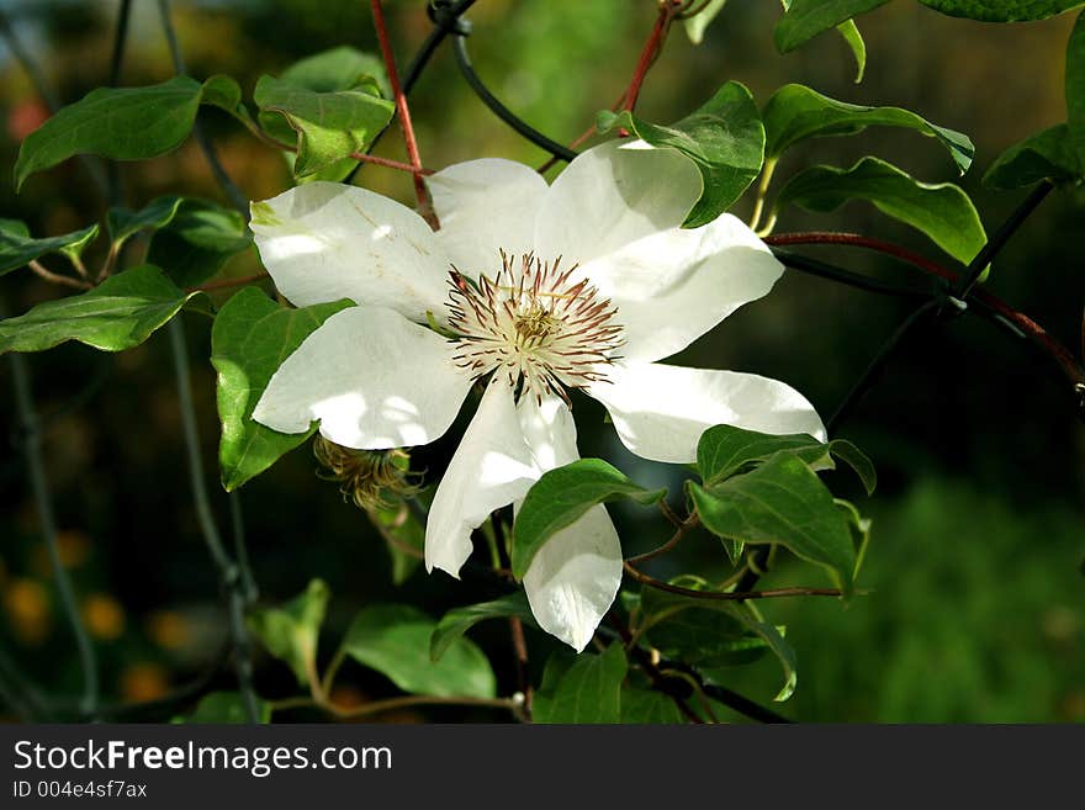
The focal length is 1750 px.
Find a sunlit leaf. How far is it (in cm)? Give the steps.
Location: (894, 202)
Endpoints: (795, 175), (983, 227)
Size in the image = sqrt((983 - 795)^2 + (227 - 175)^2) = 195 px
Physical size: about 4.8 cm
Depth = focal length * physical size / size in the image = 1750 * 4.8 / 195 = 43.1 cm
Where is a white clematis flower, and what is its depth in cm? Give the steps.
Location: (518, 333)
Endpoints: (276, 284), (814, 412)
Size in the image = sqrt((814 - 276)^2 + (412 - 284)^2) = 553 px
Physical size: about 12.3 cm
Depth = focal length * physical size / size in the image = 1750 * 12.3 / 553 = 38.9 cm
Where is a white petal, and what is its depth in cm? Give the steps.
Location: (571, 550)
Endpoints: (549, 397), (583, 646)
Size in the image = sqrt((583 - 549)^2 + (646 - 397)^2) = 251 px
Physical size: about 5.5 cm
Depth = focal length * physical size / size in the image = 1750 * 5.5 / 251 = 38.3 cm
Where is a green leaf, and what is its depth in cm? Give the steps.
Location: (123, 123)
Endpoints: (15, 163), (239, 89)
Size in the image = sqrt((239 - 15)^2 + (163 - 89)^2) = 236 px
Physical size: about 5.5 cm
Depth = focal length * physical size / size in the image = 1750 * 5.5 / 236 = 40.8 cm
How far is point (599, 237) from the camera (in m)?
0.390
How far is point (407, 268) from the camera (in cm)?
39.5
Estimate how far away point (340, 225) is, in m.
0.389
